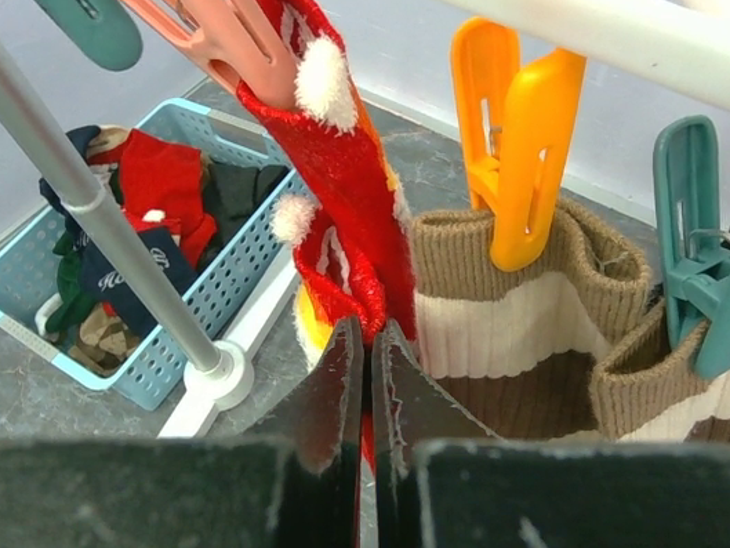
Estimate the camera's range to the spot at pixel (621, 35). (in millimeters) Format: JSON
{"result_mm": 84}
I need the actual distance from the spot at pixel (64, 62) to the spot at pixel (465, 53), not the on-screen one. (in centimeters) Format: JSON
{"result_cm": 76.2}
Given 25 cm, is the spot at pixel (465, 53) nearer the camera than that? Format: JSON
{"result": true}
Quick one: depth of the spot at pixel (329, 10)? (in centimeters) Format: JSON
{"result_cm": 71.1}
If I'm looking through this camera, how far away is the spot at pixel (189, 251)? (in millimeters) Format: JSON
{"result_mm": 559}
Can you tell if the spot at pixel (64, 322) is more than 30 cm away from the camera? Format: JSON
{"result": true}
